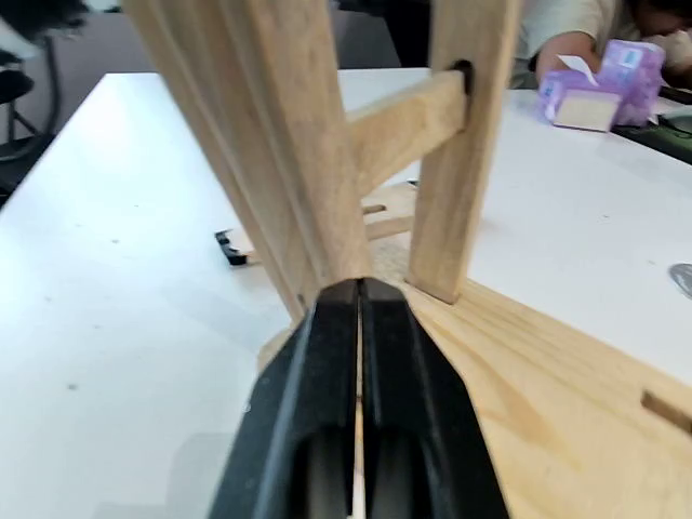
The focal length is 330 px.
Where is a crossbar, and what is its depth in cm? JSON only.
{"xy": [407, 114], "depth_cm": 12.5}
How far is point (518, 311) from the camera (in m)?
0.23
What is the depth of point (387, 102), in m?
0.12
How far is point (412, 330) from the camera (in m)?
0.07
